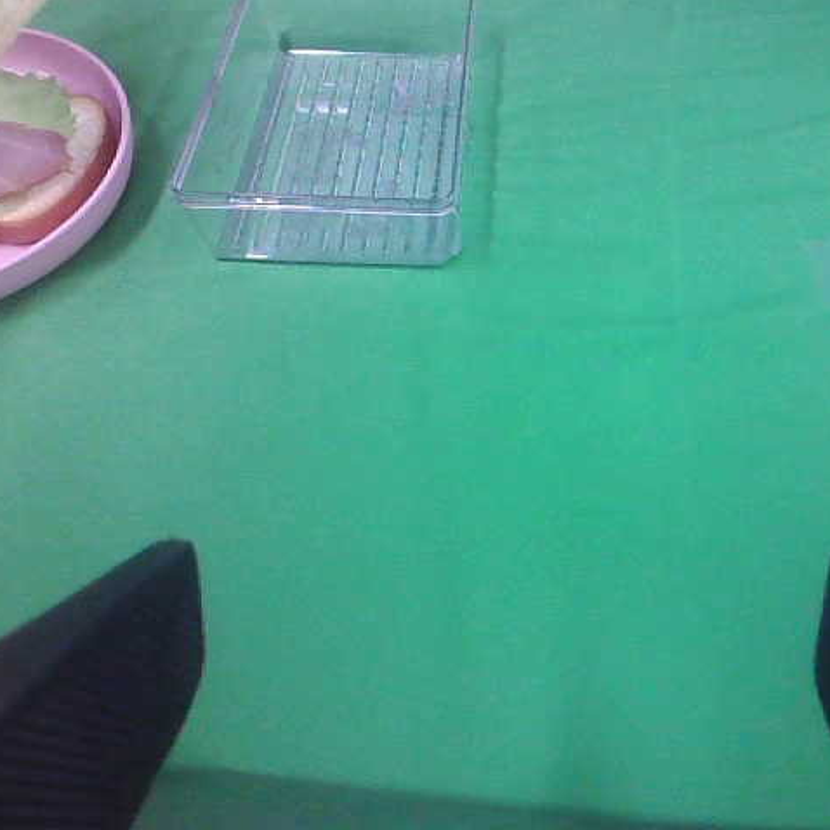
<question>Please give the three-axis offset from the jaws to the bacon at 9,157. Give it in centimetres. Count right and down and forward as positive.</question>
<answer>(-24.2, -2.2, +34.6)</answer>
<question>How far is the bread at 21,217 beyond where the jaws currently end, along the gripper axis (centimetres)?</question>
<answer>32.2</answer>
<question>how much left or right till im lined up with the bread at 21,217
Give it in centimetres. Positive means right.</question>
<answer>-23.0</answer>
